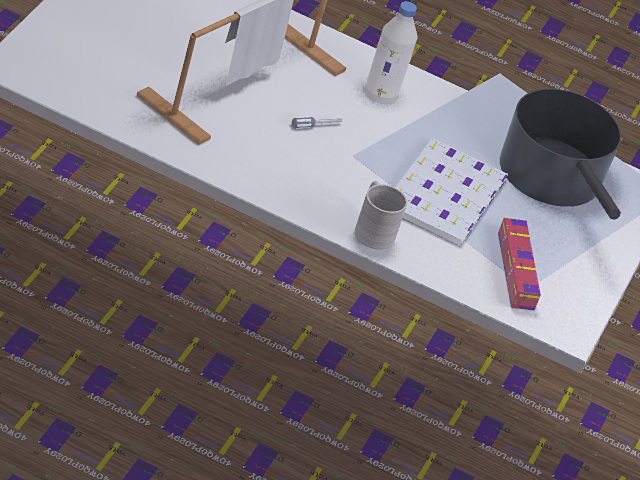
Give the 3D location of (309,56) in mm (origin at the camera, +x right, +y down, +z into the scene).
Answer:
(-20, -344, 4601)

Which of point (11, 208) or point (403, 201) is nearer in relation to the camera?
point (403, 201)

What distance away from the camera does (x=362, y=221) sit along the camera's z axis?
4.222 m

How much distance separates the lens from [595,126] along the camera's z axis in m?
4.530

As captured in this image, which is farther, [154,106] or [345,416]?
[345,416]

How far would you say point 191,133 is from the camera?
433.7cm

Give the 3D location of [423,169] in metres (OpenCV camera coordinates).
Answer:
(0.186, -0.127, 4.407)

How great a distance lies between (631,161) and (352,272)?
0.895m

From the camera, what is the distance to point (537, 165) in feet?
14.431

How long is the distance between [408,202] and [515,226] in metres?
0.193

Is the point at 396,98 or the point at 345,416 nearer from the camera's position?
the point at 396,98

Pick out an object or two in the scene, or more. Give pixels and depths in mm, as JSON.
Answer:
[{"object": "box", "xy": [519, 264], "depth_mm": 4236}, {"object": "bottle", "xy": [392, 56], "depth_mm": 4478}]

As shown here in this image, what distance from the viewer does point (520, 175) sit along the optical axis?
174.60 inches

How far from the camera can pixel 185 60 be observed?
4.285 metres

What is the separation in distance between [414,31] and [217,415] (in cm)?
92.6

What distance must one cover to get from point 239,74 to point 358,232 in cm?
40.6

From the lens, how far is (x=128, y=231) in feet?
17.187

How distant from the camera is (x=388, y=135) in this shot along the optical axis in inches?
176.52
